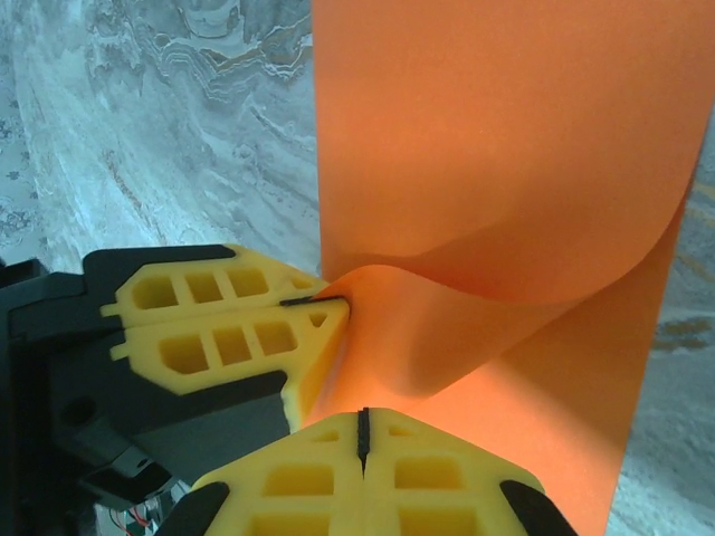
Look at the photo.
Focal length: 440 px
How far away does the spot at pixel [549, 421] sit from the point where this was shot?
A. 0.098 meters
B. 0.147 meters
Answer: A
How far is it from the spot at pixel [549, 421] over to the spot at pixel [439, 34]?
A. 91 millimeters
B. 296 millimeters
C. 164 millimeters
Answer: A
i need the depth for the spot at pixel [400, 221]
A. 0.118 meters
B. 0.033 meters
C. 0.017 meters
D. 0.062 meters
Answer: A
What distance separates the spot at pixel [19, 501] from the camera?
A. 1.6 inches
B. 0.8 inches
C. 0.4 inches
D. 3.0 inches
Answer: D
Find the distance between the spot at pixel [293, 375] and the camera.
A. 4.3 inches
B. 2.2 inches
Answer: A
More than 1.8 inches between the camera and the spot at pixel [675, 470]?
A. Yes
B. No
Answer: A
